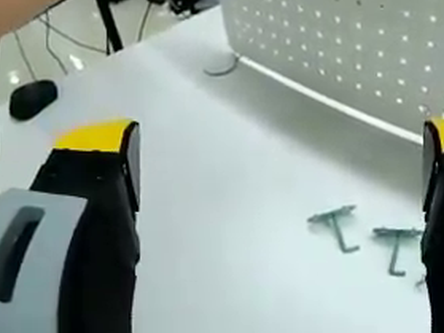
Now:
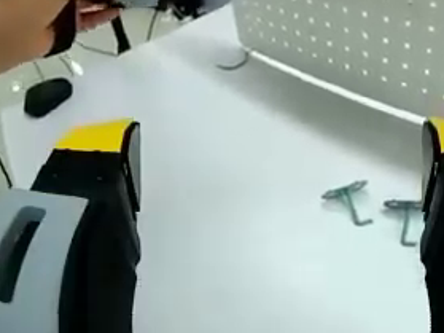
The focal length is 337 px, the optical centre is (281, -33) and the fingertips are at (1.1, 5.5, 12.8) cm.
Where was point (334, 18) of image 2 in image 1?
[326, 27]
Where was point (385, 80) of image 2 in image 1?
[380, 95]
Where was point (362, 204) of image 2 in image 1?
[350, 230]
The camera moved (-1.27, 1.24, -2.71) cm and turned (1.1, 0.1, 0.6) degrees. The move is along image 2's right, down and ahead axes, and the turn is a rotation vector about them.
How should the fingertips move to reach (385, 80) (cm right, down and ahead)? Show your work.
Match in image 1: (380, 95)
Lens distortion: too large to triangulate
Depth ≈ 35.8 cm
Right of the camera ≈ 12.0 cm
Down from the camera ≈ 12.9 cm
Offset = (right, down, depth) − fingertips = (12.0, 12.9, 35.8) − (1.1, 5.5, 12.8) = (10.9, 7.4, 23.0) cm
Between the fingers? no
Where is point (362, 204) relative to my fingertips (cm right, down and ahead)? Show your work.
Match in image 1: (350, 230)
Lens distortion: too large to triangulate
Depth ≈ 24.8 cm
Right of the camera ≈ 7.5 cm
Down from the camera ≈ 21.9 cm
Offset = (right, down, depth) − fingertips = (7.5, 21.9, 24.8) − (1.1, 5.5, 12.8) = (6.4, 16.4, 12.0) cm
Between the fingers? no
